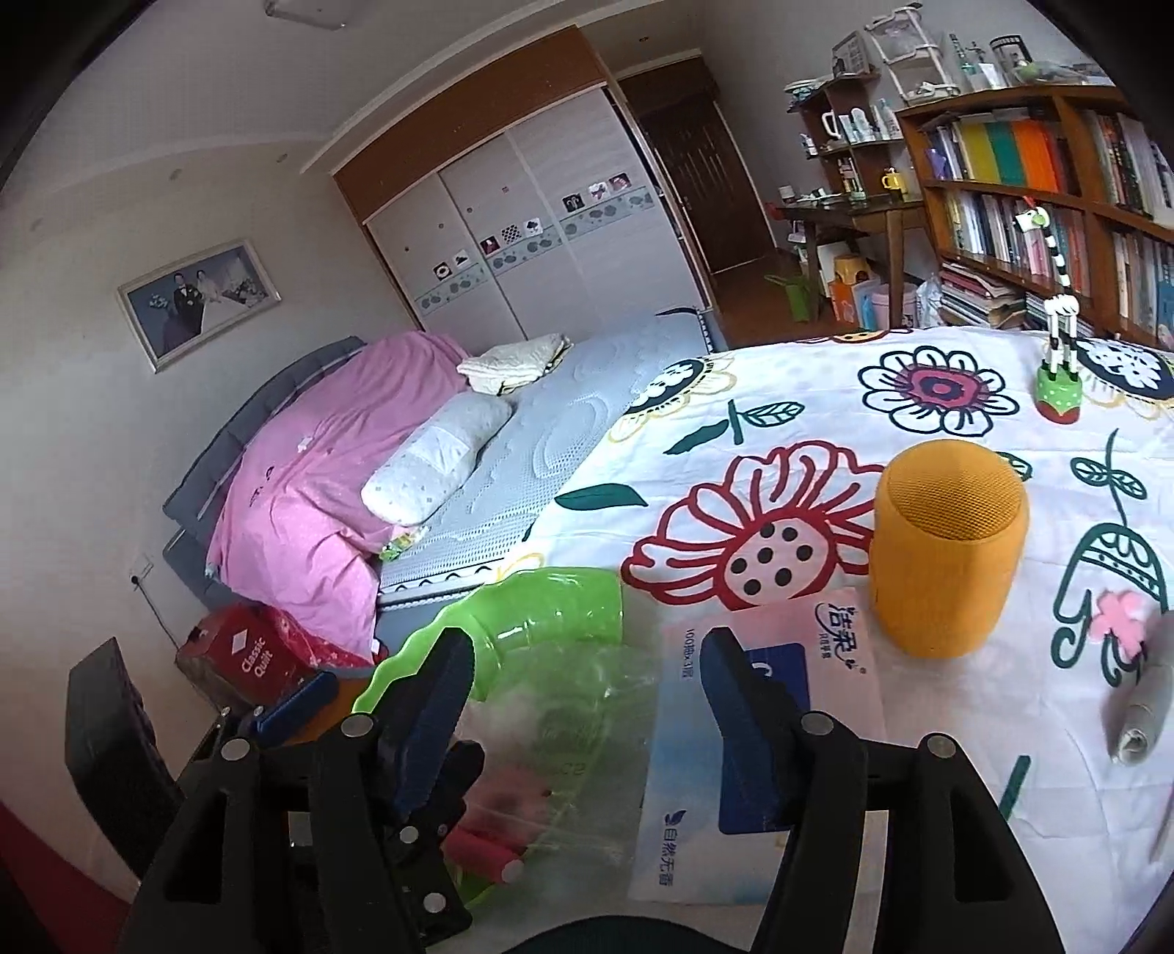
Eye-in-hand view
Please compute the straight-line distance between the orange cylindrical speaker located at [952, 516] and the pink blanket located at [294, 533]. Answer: 142.4 cm
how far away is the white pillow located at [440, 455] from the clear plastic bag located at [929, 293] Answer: 185.6 cm
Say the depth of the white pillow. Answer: 143.1 cm
